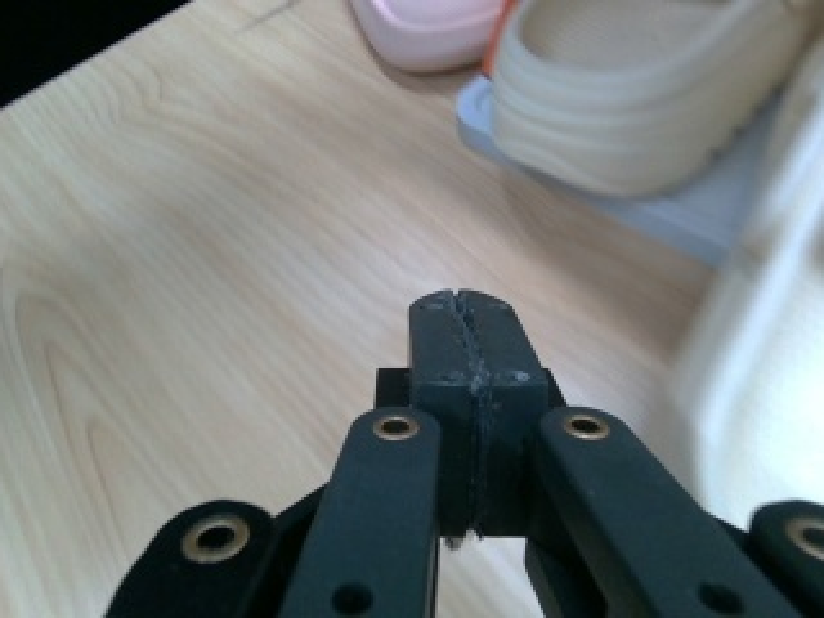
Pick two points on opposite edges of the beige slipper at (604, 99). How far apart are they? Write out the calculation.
Physical size ≈ 9.2 cm
Opposite edges: (493, 99), (763, 99)
Size in pixels = 763 - 493 = 270 px
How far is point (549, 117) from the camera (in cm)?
18.7
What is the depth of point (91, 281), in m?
0.251
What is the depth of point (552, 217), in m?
0.226
